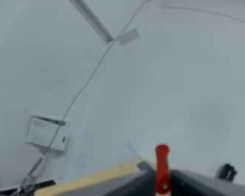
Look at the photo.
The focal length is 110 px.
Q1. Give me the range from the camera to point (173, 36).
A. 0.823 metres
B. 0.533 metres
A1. A.

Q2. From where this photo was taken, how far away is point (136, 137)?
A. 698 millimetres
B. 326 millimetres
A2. A.

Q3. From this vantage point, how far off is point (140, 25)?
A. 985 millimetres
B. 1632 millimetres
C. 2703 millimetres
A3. A.

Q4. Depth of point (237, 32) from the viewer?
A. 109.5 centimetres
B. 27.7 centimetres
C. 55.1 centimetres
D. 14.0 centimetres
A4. C.

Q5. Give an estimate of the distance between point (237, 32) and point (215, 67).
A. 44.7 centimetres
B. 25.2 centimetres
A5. A.

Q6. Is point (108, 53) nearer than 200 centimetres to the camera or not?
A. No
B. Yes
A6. B.

